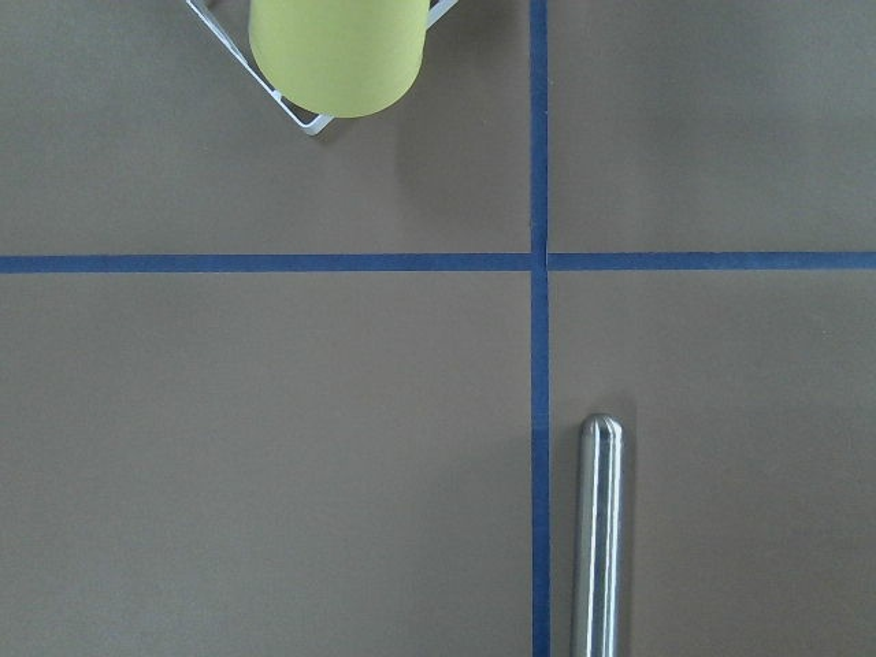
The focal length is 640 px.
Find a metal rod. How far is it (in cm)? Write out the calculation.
Pixel: (600, 457)
Endpoints: (576, 535), (620, 536)
Apparent span = √((620 - 576)² + (536 - 535)²) = 44 px
Real span ≈ 2.4 cm
Depth = focal length · real span / apparent span = 640 · 2.4 / 44 = 34.9 cm
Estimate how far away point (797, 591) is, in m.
0.35
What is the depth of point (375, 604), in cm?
35.6
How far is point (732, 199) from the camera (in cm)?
35.5
